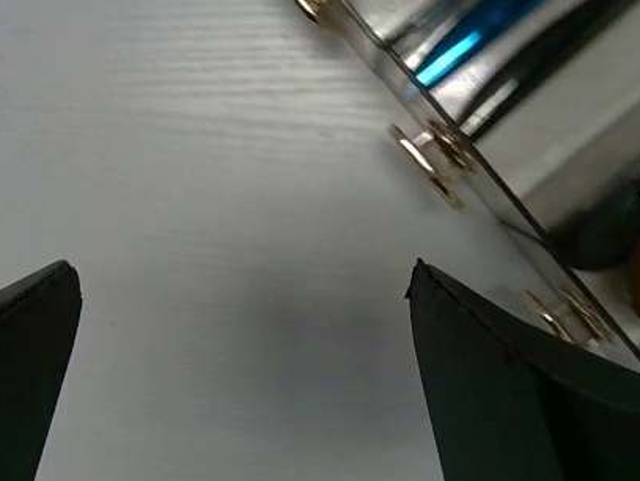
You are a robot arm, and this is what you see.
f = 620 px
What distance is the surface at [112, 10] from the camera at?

about 0.26 meters

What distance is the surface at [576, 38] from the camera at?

about 0.25 meters

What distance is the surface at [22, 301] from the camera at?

about 0.11 meters

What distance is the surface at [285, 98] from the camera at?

about 0.26 meters

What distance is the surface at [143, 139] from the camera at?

about 0.26 meters

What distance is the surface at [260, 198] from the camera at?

about 0.27 meters

